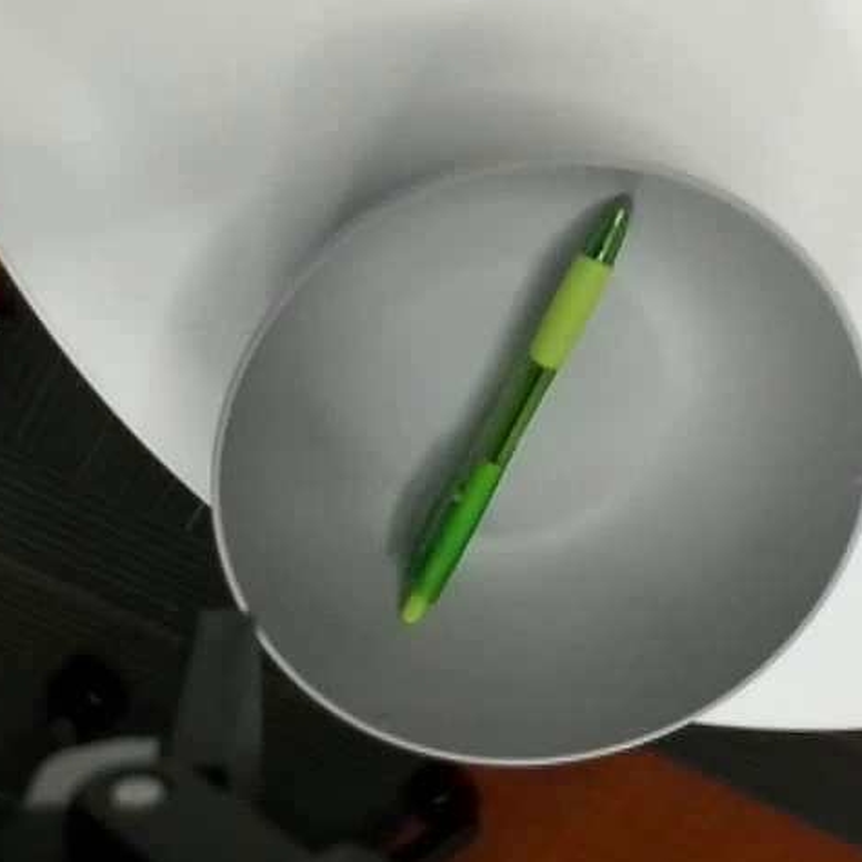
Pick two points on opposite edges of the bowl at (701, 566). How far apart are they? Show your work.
Actual size ~ 16.7 cm
Edges: (224, 563), (860, 356)
Apparent size = sqrt((860 - 224)**2 + (563 - 356)**2) = 669 px
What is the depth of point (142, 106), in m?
0.352
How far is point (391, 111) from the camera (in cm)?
35.9
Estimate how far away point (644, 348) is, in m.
0.387
